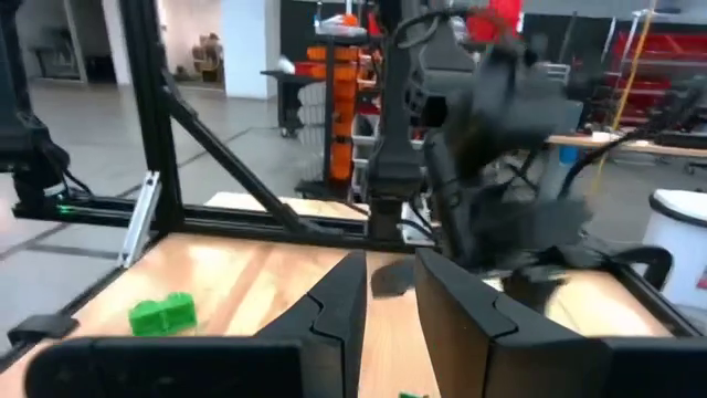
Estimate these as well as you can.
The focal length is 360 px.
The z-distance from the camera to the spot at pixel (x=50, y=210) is 24 in.
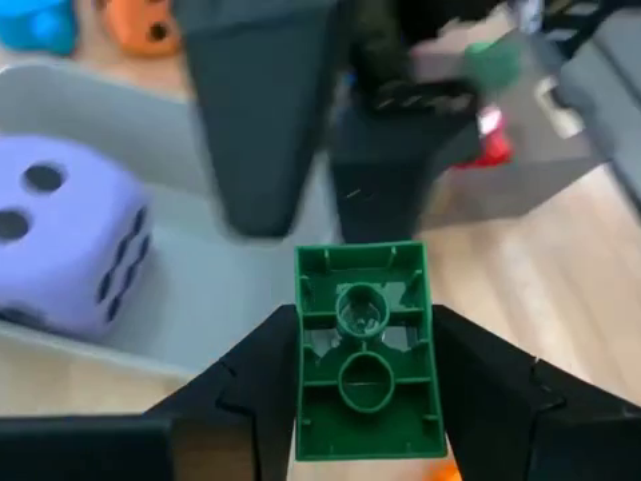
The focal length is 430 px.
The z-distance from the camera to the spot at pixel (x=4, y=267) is 7 in.
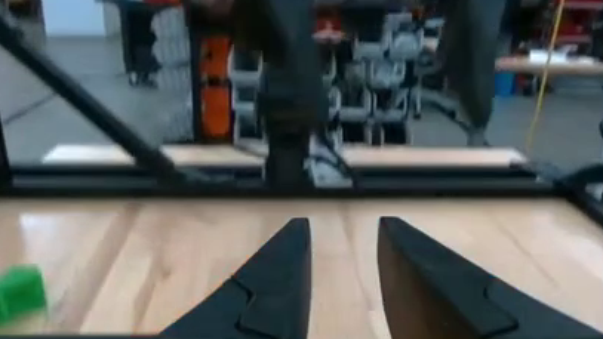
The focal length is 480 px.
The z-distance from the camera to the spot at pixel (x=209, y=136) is 105 in.
